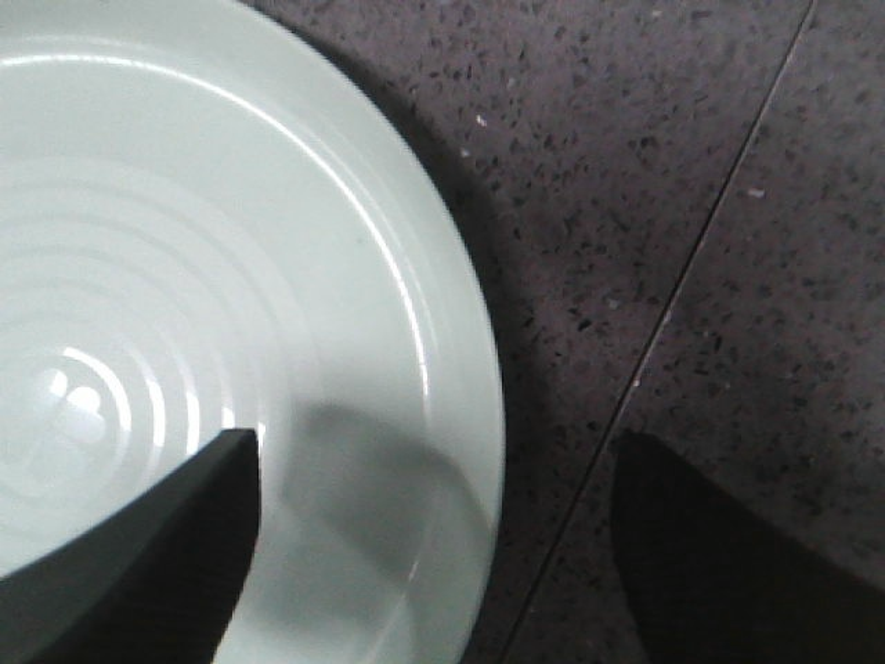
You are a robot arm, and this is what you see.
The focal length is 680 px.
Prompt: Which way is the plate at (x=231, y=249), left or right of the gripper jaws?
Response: The answer is left.

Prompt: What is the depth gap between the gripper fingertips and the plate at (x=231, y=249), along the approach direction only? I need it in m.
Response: Still 0.049 m.

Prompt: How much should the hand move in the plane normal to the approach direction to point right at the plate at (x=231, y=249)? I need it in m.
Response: It's 0.047 m to the left and 0.028 m up in the gripper's frame.

